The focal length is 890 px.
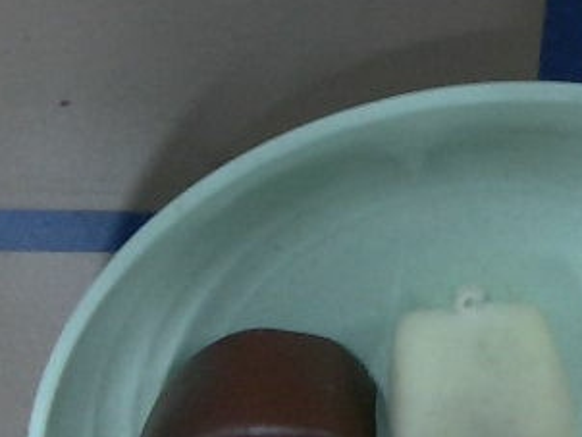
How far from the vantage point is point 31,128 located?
188mm

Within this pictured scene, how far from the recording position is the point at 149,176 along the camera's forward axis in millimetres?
191

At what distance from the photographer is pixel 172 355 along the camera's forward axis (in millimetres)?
202

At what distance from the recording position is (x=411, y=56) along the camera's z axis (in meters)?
0.174

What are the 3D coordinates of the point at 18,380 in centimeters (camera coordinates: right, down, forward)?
(-6.1, 3.6, 21.7)

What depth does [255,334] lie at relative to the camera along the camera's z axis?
0.196 meters

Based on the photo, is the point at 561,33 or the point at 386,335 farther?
the point at 386,335

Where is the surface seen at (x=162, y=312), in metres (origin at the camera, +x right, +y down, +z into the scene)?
(-0.026, 0.020, 0.194)

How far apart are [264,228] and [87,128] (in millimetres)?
41

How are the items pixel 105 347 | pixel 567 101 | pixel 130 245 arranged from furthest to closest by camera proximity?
pixel 105 347 > pixel 130 245 > pixel 567 101

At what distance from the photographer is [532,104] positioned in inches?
6.00

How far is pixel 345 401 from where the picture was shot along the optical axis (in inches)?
7.21

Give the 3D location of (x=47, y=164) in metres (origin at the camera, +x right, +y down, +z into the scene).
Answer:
(-0.049, -0.011, 0.192)

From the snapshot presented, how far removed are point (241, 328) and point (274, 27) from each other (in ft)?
0.216

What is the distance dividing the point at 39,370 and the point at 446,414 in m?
0.095

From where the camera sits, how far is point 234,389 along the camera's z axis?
18.1 cm

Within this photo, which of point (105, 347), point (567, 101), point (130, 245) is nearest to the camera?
point (567, 101)

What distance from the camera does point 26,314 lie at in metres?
0.209

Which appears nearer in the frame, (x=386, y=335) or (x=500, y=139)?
(x=500, y=139)

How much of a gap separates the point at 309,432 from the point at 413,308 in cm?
3.8

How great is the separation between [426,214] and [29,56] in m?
0.085

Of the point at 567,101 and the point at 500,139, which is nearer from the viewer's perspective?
the point at 567,101
